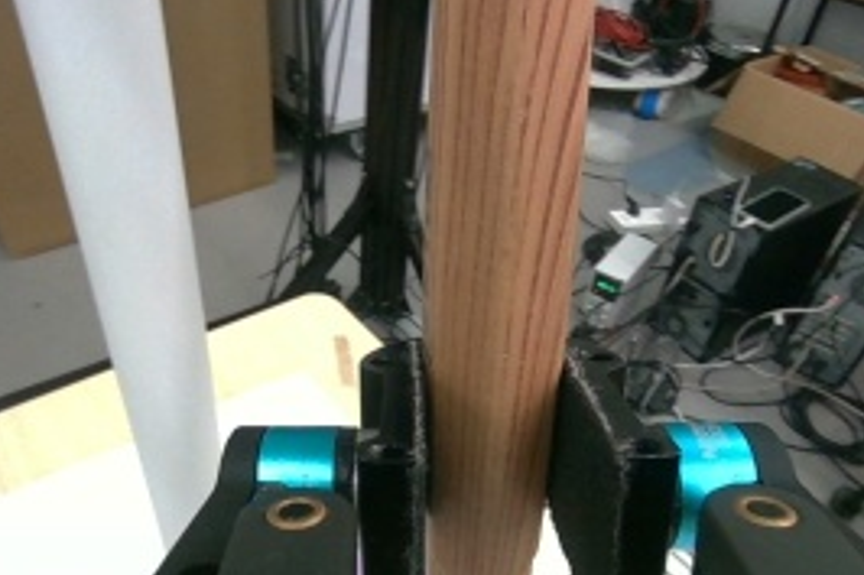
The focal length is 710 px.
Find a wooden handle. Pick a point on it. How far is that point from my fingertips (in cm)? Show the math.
Where the fingertips would meet: at (468, 413), depth ≈ 11.2 cm
Wooden handle: at (511, 56), depth ≈ 7.4 cm
Forward = object depth - fingertip depth = 7.4 - 11.2 = -3.8 cm
Right of the fingertips ≈ 0.2 cm
Down from the fingertips ≈ -4.0 cm
Distance = sqrt(forward^2 + right^2 + down^2) = sqrt((-3.8)^2 + 0.2^2 + (-4.0)^2) = 5.5 cm
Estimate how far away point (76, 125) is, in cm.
9.8
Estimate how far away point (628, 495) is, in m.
0.075
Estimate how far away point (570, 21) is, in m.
0.073
